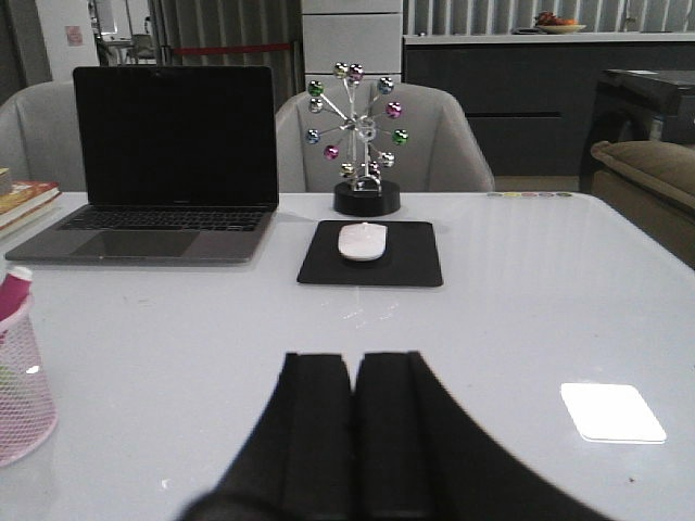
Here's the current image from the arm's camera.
**How much extra distance from the camera does the holder @ (19, 397) have compared with pixel (411, 384)?**
0.248 m

**Distance from camera: which is greater, pixel (454, 495) or pixel (58, 172)?**
pixel (58, 172)

**From this vantage point, how far off is pixel (126, 456)?**
0.361 m

**Of pixel (375, 470) and pixel (153, 220), which lies nearer to the camera?**
pixel (375, 470)

